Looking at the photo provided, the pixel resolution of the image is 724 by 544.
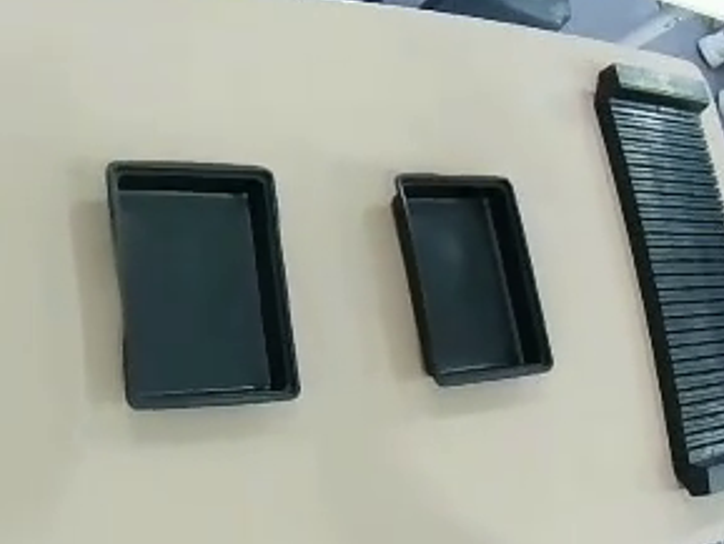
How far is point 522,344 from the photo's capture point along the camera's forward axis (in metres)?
0.853

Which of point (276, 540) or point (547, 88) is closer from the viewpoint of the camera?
point (276, 540)

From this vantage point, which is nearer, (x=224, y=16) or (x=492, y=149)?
(x=224, y=16)

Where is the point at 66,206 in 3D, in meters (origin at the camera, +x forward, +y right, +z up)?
(0.661, -0.222, 0.053)

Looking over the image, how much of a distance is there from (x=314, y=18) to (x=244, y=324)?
31.5 cm

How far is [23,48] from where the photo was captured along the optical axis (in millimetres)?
678

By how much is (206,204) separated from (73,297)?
0.451 ft

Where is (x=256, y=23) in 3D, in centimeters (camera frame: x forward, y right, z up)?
(80.3, -9.0, 22.8)

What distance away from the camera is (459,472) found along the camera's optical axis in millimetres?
785

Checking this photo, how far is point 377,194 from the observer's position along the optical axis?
81.9 cm

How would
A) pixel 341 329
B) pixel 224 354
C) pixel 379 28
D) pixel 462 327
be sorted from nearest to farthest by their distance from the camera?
pixel 224 354
pixel 341 329
pixel 462 327
pixel 379 28

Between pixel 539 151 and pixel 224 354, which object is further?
pixel 539 151

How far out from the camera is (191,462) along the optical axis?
2.158 ft

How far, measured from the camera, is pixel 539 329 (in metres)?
0.841

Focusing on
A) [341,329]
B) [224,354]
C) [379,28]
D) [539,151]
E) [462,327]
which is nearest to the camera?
[224,354]

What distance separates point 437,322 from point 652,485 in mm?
318

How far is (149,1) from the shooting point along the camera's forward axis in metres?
0.751

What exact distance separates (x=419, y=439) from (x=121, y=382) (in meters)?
0.268

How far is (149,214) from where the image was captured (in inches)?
27.31

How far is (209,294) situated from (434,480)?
25.4 cm

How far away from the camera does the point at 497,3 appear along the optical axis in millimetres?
1722

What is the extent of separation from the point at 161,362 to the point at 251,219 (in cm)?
14.3

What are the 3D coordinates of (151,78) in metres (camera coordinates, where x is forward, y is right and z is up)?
(0.731, -0.170, 0.164)
